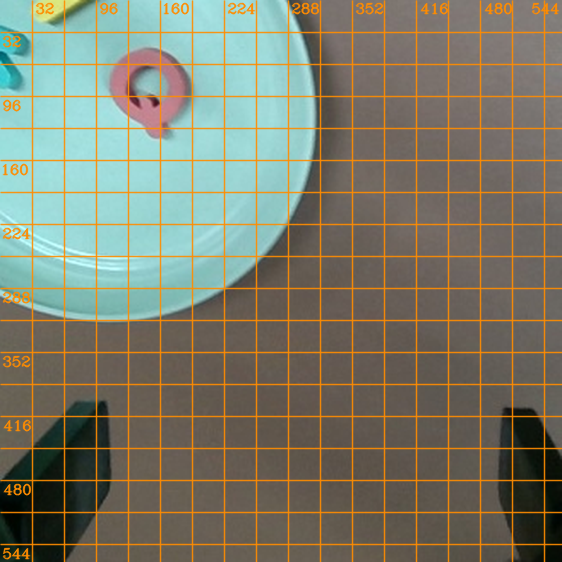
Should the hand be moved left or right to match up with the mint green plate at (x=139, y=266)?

Left

